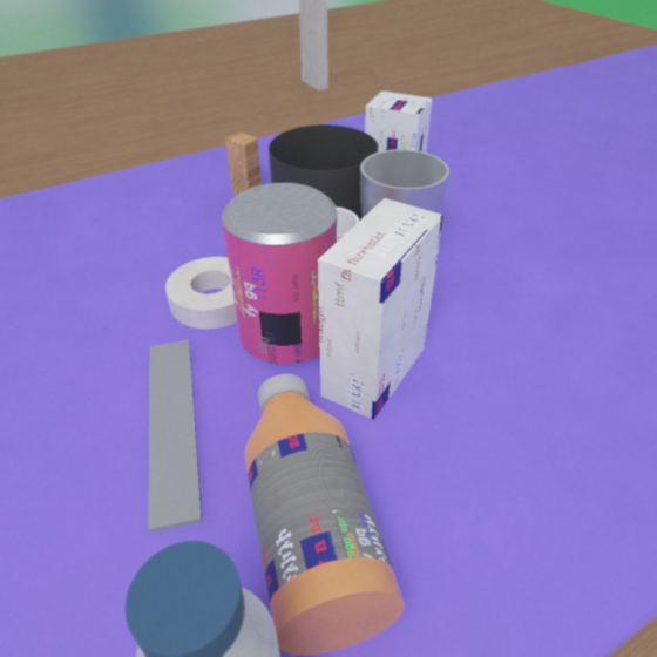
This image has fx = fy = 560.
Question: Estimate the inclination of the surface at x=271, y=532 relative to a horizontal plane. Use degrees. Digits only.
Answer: 52

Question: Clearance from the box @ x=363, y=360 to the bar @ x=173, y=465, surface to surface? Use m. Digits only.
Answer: 0.09

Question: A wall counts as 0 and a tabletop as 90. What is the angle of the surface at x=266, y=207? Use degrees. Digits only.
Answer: 90

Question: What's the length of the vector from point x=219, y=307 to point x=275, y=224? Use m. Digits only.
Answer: 0.11

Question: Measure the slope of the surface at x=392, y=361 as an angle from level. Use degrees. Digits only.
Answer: 90

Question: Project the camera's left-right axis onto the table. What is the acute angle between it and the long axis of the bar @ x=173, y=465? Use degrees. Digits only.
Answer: 77

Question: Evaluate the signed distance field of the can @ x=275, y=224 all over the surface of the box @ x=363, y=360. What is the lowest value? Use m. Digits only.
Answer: 0.02

